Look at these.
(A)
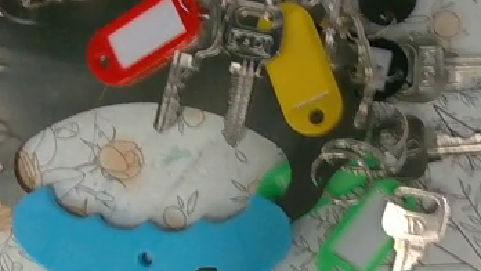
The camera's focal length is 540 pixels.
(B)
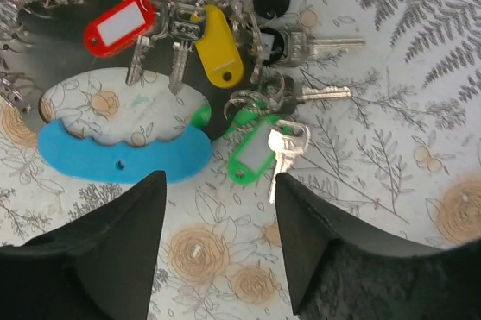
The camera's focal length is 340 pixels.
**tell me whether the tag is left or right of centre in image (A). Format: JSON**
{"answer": "left"}

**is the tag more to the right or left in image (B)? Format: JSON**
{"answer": "left"}

